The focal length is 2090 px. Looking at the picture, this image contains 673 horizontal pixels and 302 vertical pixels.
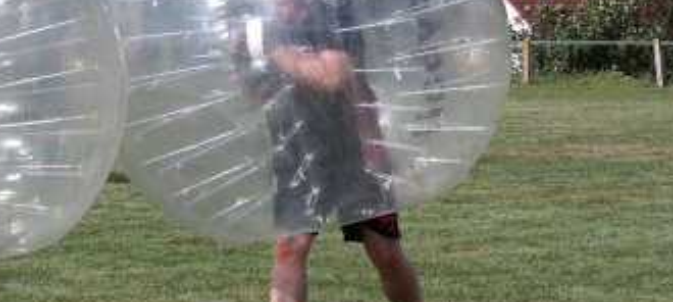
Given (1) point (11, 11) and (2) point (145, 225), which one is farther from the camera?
(2) point (145, 225)

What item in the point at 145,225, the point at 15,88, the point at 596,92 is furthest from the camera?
the point at 596,92

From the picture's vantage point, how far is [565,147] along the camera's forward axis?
22.5m

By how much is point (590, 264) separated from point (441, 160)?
14.6 feet

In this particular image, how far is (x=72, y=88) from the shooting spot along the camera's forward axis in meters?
7.38

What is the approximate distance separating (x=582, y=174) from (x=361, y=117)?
439 inches

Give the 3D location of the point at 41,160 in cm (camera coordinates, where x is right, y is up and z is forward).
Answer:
(-104, -3, 735)

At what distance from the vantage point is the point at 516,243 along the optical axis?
13.6 m

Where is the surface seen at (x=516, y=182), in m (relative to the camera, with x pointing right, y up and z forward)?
(1.56, -0.27, 18.13)

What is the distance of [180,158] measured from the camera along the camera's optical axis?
7.93 m

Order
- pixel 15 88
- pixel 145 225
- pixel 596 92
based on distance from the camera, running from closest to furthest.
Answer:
pixel 15 88
pixel 145 225
pixel 596 92

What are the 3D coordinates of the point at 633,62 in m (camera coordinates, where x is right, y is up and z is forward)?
(6.03, 1.80, 42.66)

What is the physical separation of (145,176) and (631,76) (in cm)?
3480

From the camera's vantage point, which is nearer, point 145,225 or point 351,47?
point 351,47

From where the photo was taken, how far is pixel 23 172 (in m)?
7.32

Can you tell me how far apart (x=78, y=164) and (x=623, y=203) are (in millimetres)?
9270

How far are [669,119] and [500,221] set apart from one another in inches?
524

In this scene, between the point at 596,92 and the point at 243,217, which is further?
the point at 596,92

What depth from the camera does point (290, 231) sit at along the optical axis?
26.3 feet

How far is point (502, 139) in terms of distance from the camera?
2388 centimetres

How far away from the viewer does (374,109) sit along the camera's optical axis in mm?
8006

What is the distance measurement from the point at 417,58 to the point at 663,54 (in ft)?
106

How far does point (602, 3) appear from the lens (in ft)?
146
